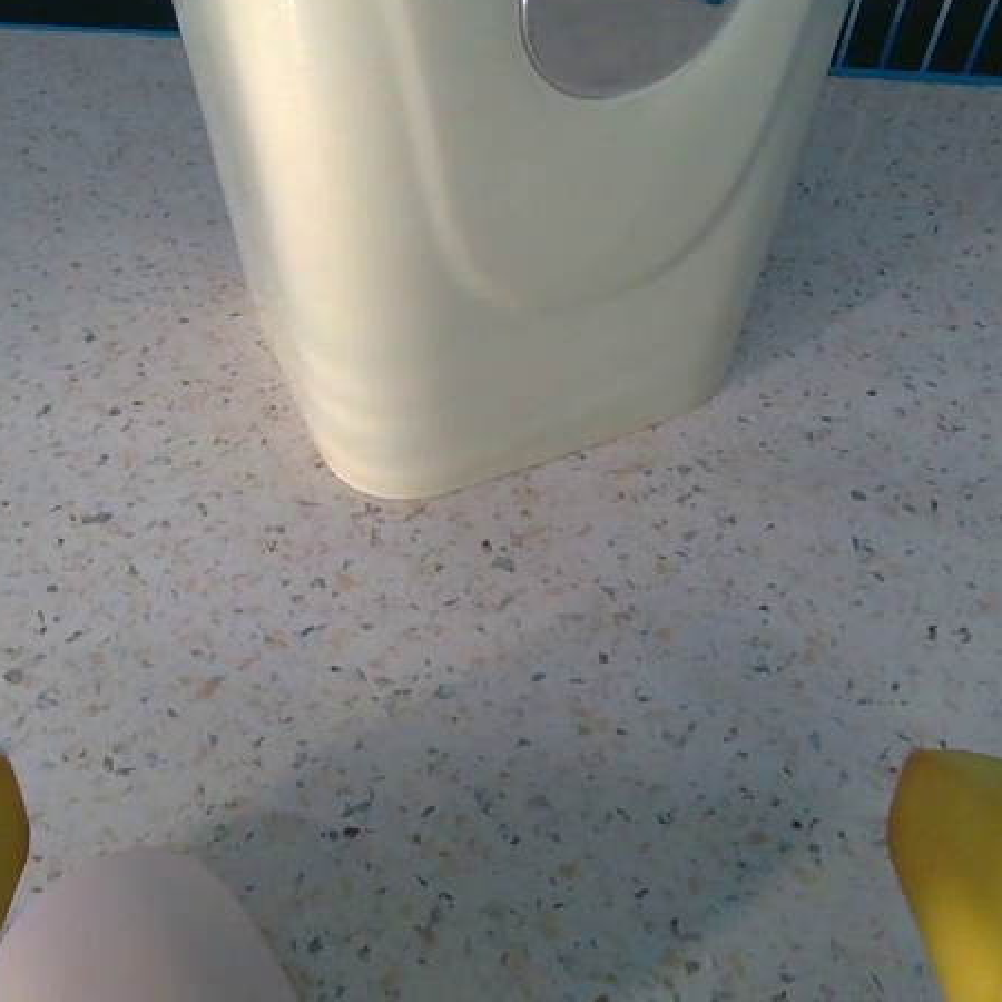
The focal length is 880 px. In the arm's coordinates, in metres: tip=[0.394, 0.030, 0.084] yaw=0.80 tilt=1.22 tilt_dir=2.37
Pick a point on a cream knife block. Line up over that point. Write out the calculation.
Cream knife block: at (484, 223)
Going straight down, the gripper lands at: (456, 984)
Gap right in the image ~ 0.006 m
Gap up in the image ~ 0.105 m
Image right, in the arm's axes = (cos(yaw), sin(yaw)) = (cos(0.80), sin(0.80)) = (0.697, 0.717)
Image up, in the arm's axes = (-sin(yaw), cos(yaw)) = (-0.717, 0.697)
Move = gap right * image right + gap up * image up = 0.006 * (0.697, 0.717) + 0.105 * (-0.717, 0.697) = (-0.071, 0.077) m
Target = tip + move = (0.394, 0.030) + (-0.071, 0.077) = (0.323, 0.107) m
Distance to move = sqrt((-0.071)**2 + 0.077**2) = 0.105 m
Lined up already (within 0.02 m)? 0.105 >= 0.02, so no
